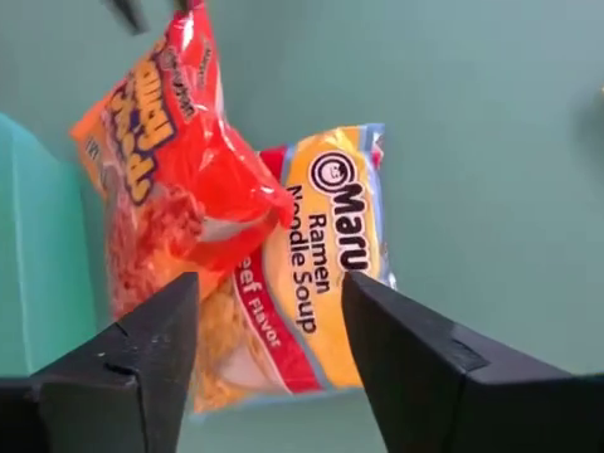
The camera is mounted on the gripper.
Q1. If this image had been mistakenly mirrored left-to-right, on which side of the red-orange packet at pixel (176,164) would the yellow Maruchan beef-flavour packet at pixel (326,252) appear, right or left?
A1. Left.

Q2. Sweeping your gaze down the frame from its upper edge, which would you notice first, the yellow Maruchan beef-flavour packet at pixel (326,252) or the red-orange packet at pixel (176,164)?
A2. The red-orange packet.

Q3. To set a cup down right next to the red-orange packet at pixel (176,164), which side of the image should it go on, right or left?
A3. Left.

